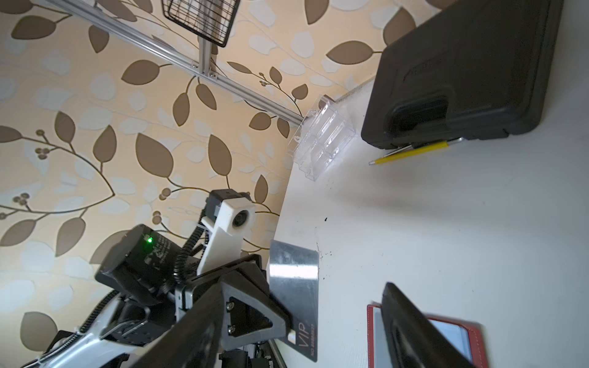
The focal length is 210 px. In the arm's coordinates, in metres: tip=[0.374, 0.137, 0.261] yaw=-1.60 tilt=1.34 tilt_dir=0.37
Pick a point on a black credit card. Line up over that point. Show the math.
Black credit card: pixel (294, 280)
Going straight down, the gripper lands at: (521, 326)
Offset right in the picture ≈ -0.085 m
Offset up in the picture ≈ 0.029 m
Picture right, in the arm's axes = (cos(yaw), sin(yaw)) = (cos(-1.60), sin(-1.60)) = (-0.029, -1.000)
Picture up, in the arm's axes = (-sin(yaw), cos(yaw)) = (1.000, -0.029)
Move = offset right · picture right + offset up · picture up = -0.085 · (-0.029, -1.000) + 0.029 · (1.000, -0.029) = (0.031, 0.084) m
Target = tip + move = (0.374, 0.137) + (0.031, 0.084) = (0.405, 0.221) m
Distance to move = √(0.031² + 0.084²) = 0.090 m
Lined up to begin with (within 0.02 m)? 0.090 ≥ 0.02, so no
